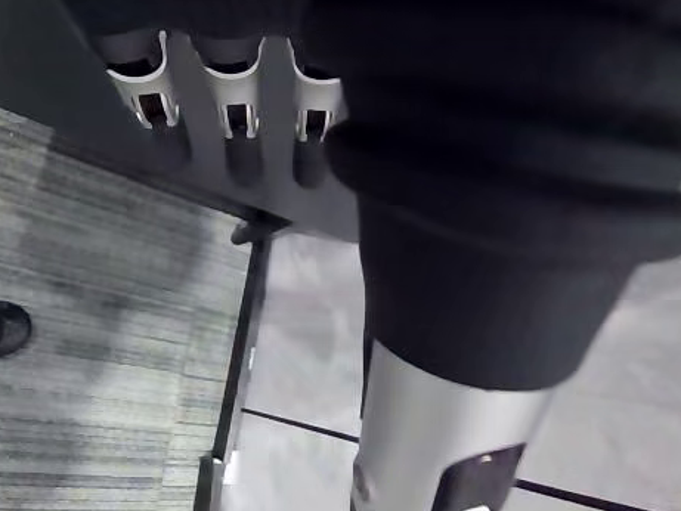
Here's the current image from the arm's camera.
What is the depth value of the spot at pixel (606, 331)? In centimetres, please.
28.6
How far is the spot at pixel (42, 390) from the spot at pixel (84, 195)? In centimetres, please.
25.4
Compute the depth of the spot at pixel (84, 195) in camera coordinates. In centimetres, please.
59.8
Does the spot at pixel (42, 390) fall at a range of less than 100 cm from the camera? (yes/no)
yes
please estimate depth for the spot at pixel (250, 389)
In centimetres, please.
66.4
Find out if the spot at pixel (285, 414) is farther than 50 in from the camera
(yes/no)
no
